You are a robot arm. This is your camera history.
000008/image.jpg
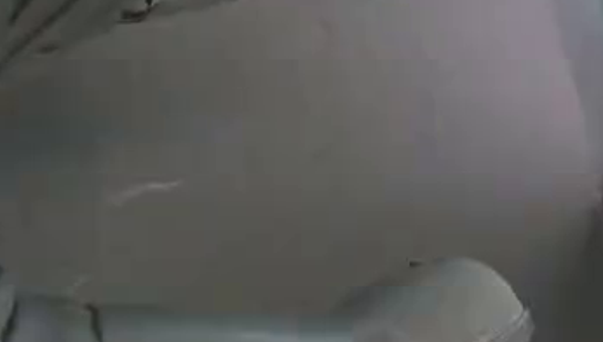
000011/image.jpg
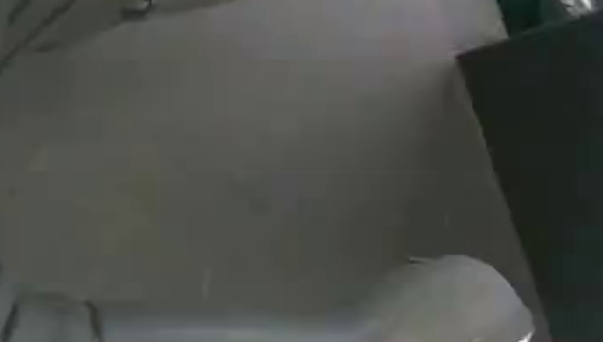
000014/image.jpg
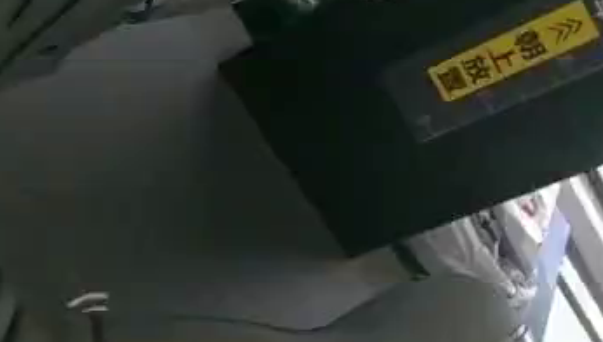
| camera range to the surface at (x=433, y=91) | 16.4 inches |
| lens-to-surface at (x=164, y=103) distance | 17.3 inches |
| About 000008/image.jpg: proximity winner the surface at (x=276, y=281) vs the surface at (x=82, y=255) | the surface at (x=82, y=255) |
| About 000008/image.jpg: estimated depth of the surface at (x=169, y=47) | 8.8 inches |
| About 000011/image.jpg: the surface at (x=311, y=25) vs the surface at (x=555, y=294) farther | the surface at (x=555, y=294) |
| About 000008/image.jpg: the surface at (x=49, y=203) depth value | 7.8 inches |
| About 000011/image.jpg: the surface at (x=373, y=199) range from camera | 11.9 inches |
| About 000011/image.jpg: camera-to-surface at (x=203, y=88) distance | 10.3 inches |
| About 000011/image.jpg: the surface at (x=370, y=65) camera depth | 12.4 inches |
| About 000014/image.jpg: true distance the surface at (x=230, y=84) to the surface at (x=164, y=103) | 2.2 inches |
